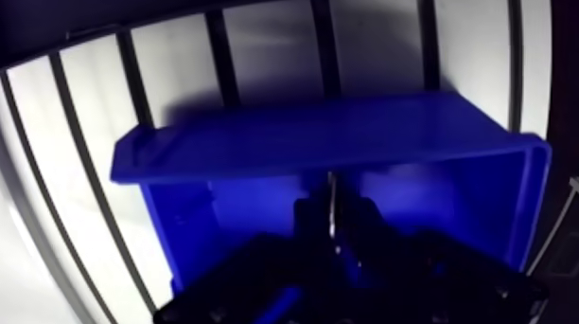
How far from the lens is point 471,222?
0.161m

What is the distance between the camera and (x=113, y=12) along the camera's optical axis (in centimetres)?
15.4

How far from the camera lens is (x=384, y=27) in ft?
0.516

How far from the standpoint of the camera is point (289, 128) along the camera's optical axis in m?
0.141

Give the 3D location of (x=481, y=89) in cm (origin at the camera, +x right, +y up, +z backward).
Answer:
(9.9, 3.7, -16.5)

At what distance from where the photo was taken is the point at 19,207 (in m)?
0.211

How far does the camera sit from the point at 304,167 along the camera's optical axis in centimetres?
11.1

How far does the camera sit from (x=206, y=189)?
0.637ft

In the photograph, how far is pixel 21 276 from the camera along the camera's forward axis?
0.240 metres

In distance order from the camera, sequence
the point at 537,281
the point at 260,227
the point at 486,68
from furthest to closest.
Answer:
1. the point at 260,227
2. the point at 486,68
3. the point at 537,281

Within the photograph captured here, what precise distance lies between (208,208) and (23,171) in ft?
0.477

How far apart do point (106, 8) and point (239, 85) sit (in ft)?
0.264

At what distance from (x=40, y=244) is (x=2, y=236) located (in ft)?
0.133

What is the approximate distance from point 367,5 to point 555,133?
4.347ft

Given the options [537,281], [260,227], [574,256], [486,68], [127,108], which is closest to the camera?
[537,281]

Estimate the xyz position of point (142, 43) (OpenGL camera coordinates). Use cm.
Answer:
(-7.4, 6.1, -16.7)

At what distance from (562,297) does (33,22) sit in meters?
2.232

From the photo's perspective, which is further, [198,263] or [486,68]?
[198,263]

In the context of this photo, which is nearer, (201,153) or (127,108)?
(201,153)

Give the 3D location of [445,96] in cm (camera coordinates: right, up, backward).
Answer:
(7.4, 3.1, -15.9)

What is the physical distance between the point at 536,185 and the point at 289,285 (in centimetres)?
9.9

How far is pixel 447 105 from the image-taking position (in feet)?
0.478

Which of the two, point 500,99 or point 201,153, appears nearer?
point 201,153
